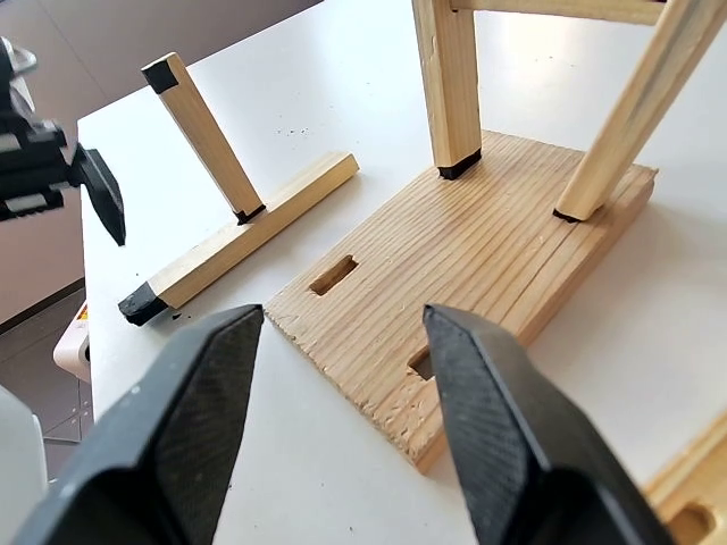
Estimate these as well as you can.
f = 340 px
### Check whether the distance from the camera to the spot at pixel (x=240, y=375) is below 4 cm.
No.

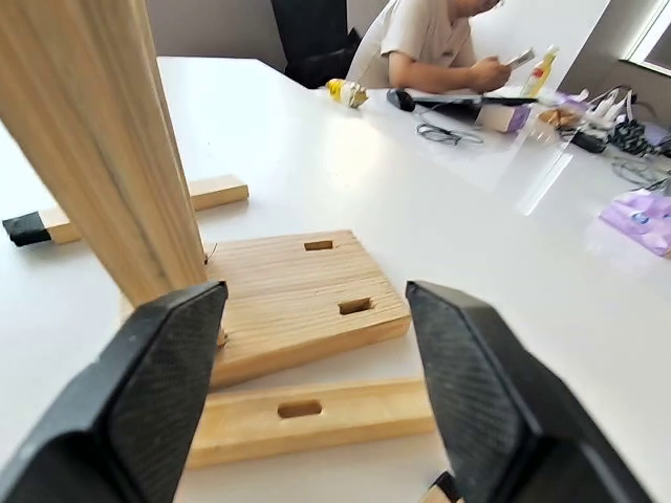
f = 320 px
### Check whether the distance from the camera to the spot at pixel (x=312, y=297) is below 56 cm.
Yes.

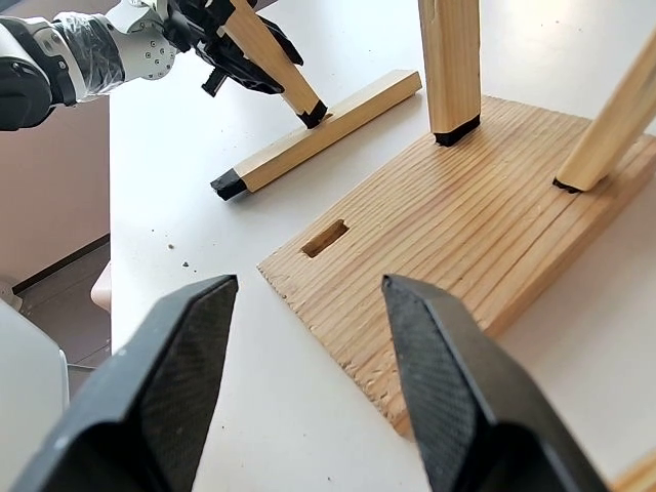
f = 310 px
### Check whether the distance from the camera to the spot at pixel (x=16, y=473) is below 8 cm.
No.

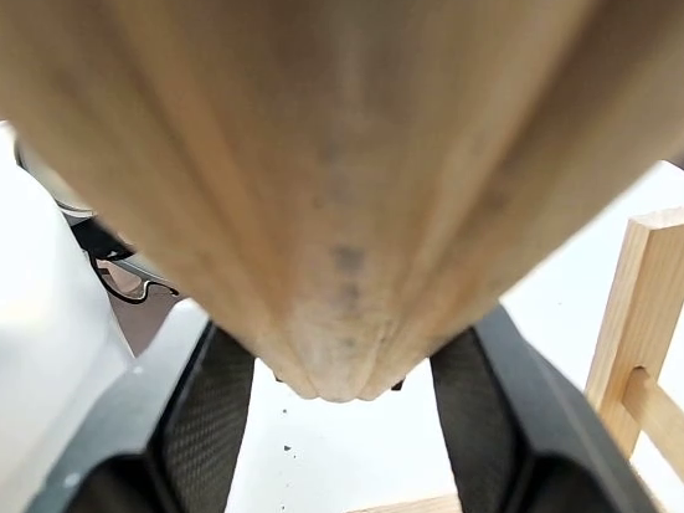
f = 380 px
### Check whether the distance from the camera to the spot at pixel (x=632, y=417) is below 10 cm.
No.

